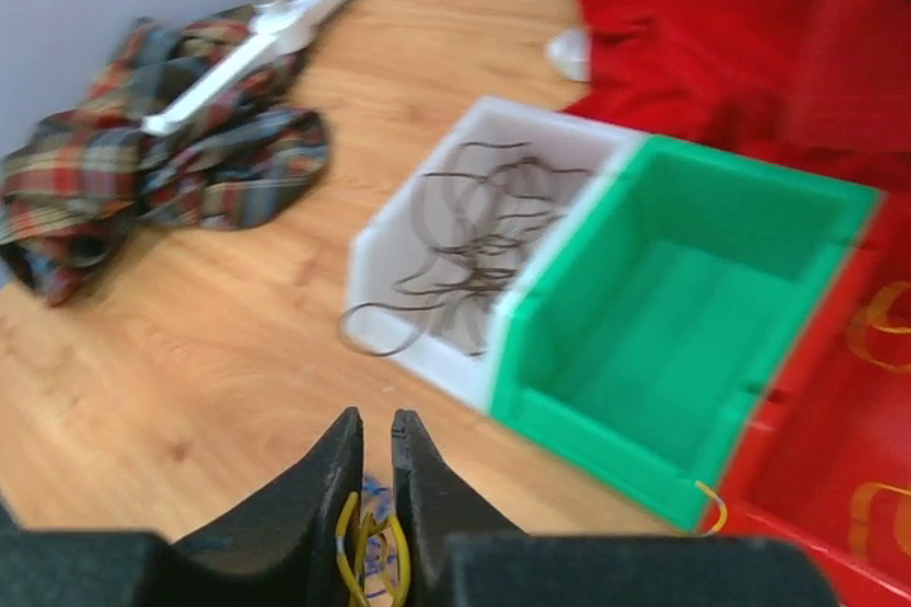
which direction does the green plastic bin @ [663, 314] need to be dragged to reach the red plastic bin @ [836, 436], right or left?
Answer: Right.
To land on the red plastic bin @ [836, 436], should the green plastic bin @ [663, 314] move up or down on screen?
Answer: Down.
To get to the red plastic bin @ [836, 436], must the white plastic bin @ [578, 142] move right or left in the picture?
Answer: Right.
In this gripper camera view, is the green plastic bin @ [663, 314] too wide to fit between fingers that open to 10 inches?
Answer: No.
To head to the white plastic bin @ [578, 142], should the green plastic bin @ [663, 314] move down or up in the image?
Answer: Up.
